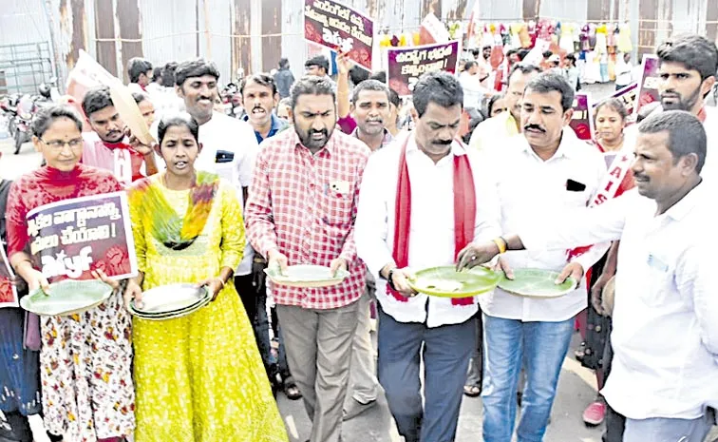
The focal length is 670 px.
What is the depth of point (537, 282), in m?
3.061
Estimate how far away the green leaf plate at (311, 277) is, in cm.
307.4
